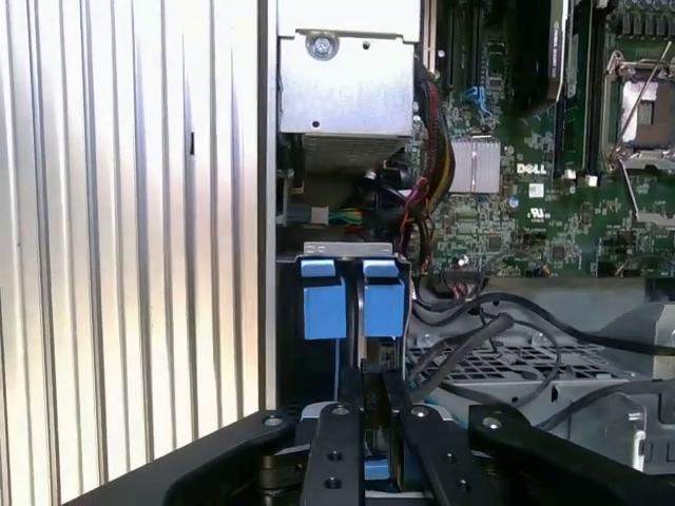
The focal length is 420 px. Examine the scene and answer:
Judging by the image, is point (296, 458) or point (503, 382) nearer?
point (296, 458)

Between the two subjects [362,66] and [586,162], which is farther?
[586,162]

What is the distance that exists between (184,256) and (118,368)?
0.109m

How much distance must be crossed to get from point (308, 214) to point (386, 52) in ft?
0.282

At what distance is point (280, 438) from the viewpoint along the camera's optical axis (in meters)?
0.096

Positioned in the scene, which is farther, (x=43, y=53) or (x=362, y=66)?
(x=43, y=53)

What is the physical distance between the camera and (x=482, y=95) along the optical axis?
0.330 meters

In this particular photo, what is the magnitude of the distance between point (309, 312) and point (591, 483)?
0.143 metres

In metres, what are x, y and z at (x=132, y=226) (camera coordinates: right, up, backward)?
(-0.170, 0.027, -0.345)

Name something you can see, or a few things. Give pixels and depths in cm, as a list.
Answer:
- disk [384,308]: 20.8 cm
- motherboard [548,201]: 35.3 cm

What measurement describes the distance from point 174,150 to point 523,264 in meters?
0.310

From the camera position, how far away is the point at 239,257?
35.8 centimetres

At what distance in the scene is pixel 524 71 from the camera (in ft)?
1.007

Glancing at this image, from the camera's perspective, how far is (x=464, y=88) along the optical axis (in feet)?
1.111

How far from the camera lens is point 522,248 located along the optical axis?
35.3 cm

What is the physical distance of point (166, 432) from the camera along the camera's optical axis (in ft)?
1.170

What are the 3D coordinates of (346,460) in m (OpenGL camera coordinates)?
(0.002, -0.040, -0.083)

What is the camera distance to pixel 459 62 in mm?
336
